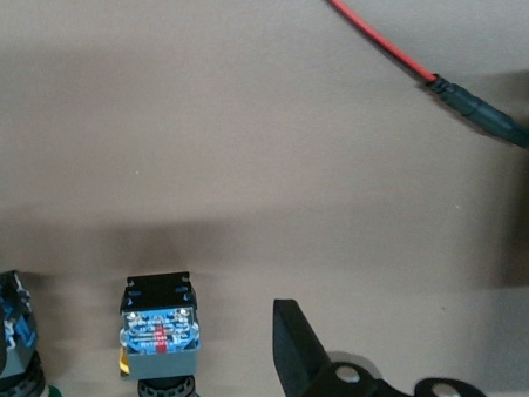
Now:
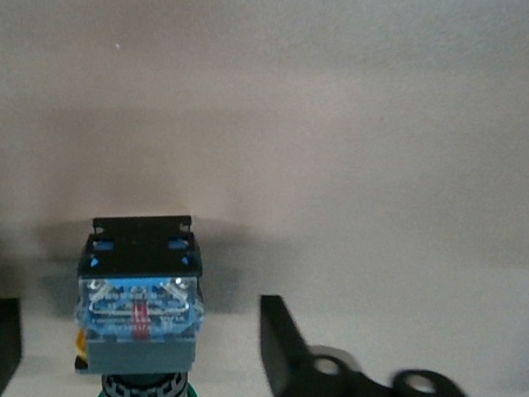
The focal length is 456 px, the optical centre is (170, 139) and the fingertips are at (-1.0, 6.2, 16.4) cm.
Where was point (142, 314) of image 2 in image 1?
[161, 334]
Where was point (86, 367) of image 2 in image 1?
[128, 375]
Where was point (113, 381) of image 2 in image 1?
[145, 386]
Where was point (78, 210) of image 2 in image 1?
[117, 273]
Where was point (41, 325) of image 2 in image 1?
[96, 356]
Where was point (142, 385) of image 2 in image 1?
[164, 387]
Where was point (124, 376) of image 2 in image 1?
[152, 380]
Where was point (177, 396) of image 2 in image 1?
[188, 395]
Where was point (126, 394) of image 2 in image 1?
[154, 393]
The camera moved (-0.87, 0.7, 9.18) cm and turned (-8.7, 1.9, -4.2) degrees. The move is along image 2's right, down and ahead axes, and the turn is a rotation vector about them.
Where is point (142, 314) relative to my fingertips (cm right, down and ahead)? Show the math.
Same point in image 1: (161, 334)
Lens distortion: small
Corrected for the turn = (161, 334) rotated by (8.7, -1.9, 4.2) degrees = (136, 255)
Disparity in y = 255 − 314 = -59 px
Pixels from centre = 255 − 139 = 116 px
Depth = (focal length × move down − pixels from centre × move ahead) / disparity = (456 × 0.7 − 116 × 9.18) / (-59) = (319.2 − 1064.88) / (-59) = -745.68 / (-59) = 12.6 cm
Right of the camera = (x − centre x) × depth / focal length = (142 − 170) × 12.6 / 456 = -0.8 cm
Down from the camera = (y − centre y) × depth / focal length = (314 − 139) × 12.6 / 456 = 4.8 cm
From the fingertips = (right, down, depth) − fingertips = (-0.8, 4.8, 12.6) − (-1.0, 6.2, 16.4) = (0.2, -1.4, -3.8) cm
Between the fingers? maybe
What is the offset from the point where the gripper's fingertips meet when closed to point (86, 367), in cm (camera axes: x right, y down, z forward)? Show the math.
Same point in image 1: (128, 375)
Lens distortion: small
Corrected for the turn = (128, 375) rotated by (8.7, -1.9, 4.2) degrees = (102, 290)
Disparity in y = 290 − 367 = -77 px
Pixels from centre = 290 − 139 = 151 px
Depth = (focal length × move down − pixels from centre × move ahead) / disparity = (456 × 0.7 − 151 × 9.18) / (-77) = (319.2 − 1386.18) / (-77) = -1066.98 / (-77) = 13.9 cm
Right of the camera = (x − centre x) × depth / focal length = (86 − 170) × 13.9 / 456 = -2.6 cm
Down from the camera = (y − centre y) × depth / focal length = (367 − 139) × 13.9 / 456 = 7.0 cm
From the fingertips = (right, down, depth) − fingertips = (-2.6, 7.0, 13.9) − (-1.0, 6.2, 16.4) = (-1.6, 0.8, -2.5) cm
Between the fingers? maybe
